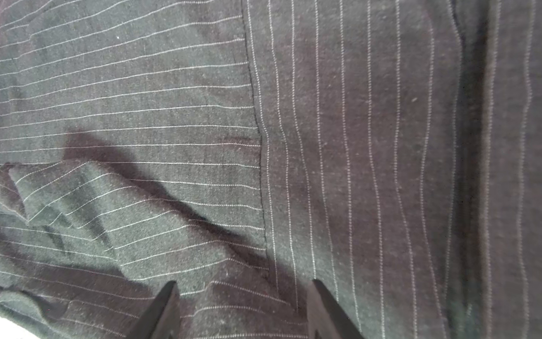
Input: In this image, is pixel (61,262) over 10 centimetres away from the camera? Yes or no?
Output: Yes
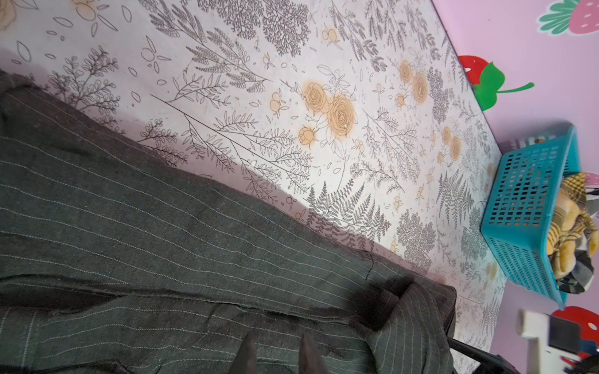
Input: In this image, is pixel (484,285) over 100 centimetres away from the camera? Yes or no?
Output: No
